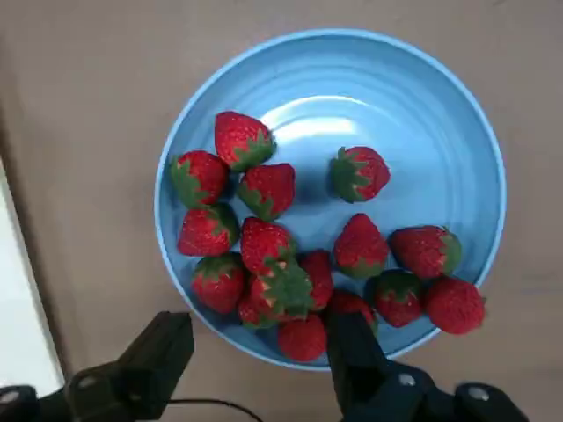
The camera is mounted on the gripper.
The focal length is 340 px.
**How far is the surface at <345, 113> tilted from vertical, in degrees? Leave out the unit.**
88

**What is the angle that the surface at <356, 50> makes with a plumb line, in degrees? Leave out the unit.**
30

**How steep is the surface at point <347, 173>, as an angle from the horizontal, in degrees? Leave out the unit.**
51

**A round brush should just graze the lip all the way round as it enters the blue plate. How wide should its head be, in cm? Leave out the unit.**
19

